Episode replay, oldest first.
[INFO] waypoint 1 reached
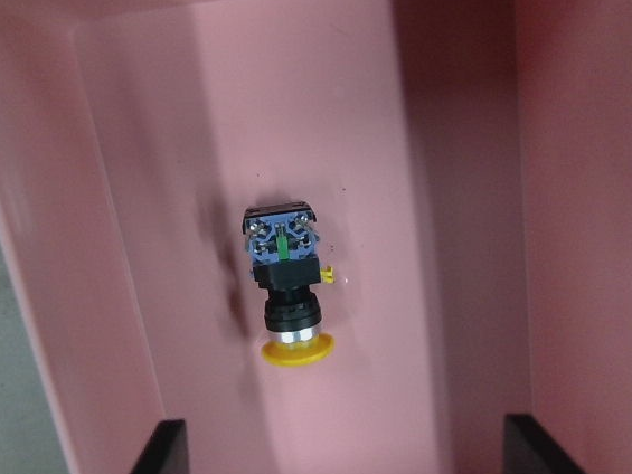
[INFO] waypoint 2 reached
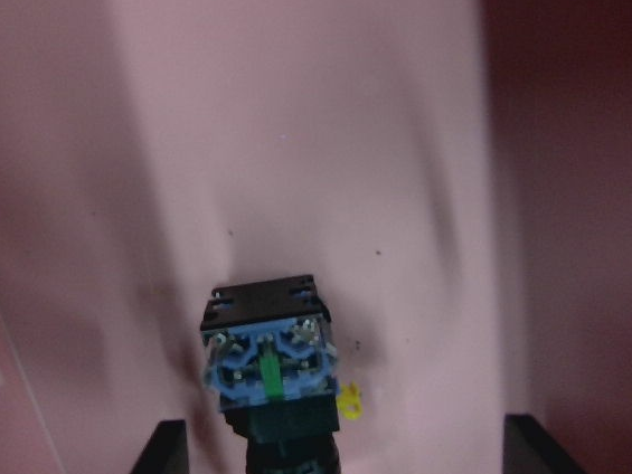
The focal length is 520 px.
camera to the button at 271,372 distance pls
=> 5.5 in
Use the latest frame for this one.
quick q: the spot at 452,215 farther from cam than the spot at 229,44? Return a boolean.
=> true
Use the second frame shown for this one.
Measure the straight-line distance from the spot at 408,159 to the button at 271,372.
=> 2.9 in
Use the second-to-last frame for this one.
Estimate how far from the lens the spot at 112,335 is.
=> 9.3 in
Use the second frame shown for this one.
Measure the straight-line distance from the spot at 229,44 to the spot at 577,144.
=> 4.2 in
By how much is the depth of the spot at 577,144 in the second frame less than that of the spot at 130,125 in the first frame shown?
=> 3.7 in
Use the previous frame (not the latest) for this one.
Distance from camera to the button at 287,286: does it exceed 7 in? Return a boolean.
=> true
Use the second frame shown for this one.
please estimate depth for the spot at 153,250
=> 6.2 in
